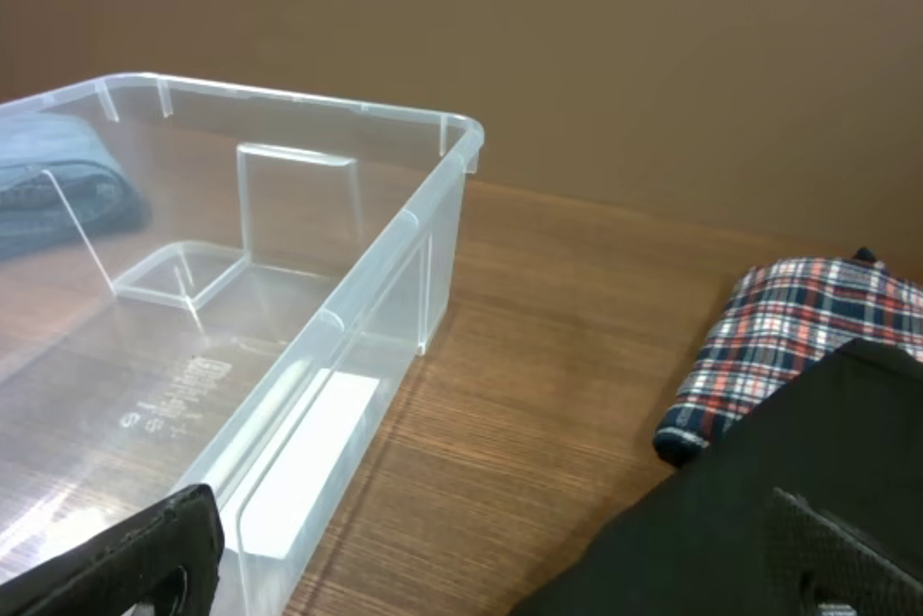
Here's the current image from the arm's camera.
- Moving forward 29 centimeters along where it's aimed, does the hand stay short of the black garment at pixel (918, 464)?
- No.
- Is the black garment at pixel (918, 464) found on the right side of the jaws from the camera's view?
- Yes.
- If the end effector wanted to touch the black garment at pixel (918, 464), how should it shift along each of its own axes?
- 20.9 centimeters to the right, then 11.7 centimeters down, then 15.3 centimeters forward.
